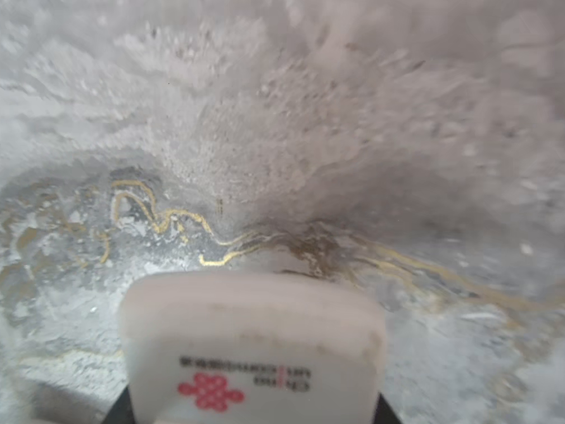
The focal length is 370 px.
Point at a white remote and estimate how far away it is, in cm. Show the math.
Location: (255, 354)
Edges: (131, 398), (377, 398)
Size in the image = 377 - 131 = 246 px
Physical size ≈ 4.6 cm
Distance from the camera = focal length * physical size / size in the image = 370 * 4.6 / 246 = 6.9 cm
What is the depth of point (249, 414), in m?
0.07
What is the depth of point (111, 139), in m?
0.13
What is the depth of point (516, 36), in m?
0.09
